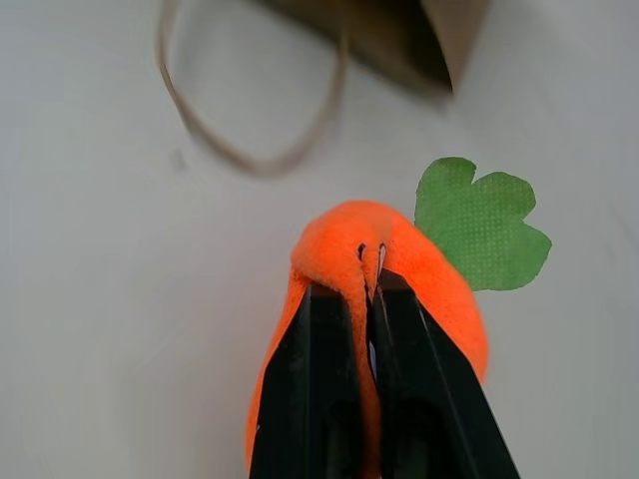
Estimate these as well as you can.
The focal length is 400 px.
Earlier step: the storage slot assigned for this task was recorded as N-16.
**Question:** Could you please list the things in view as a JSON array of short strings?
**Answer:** ["orange plush object with a green leaf-shaped top", "black gripper", "brown object with a loop handle", "white surface"]

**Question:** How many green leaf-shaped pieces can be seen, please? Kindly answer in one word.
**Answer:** One

**Question:** Range to point [450, 283]?
**Answer:** The camera is 4.0 in from point [450, 283].

**Question:** Depth of point [167, 161] from the viewer?
**Answer:** The depth is 6.8 in.

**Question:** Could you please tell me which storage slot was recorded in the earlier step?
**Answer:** The recorded storage slot was N-16.

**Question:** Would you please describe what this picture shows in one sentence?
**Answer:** A black gripper is at a soft orange object with a green leaf-shaped top on a white surface, with a blurry brown object and its looped handle near the top.

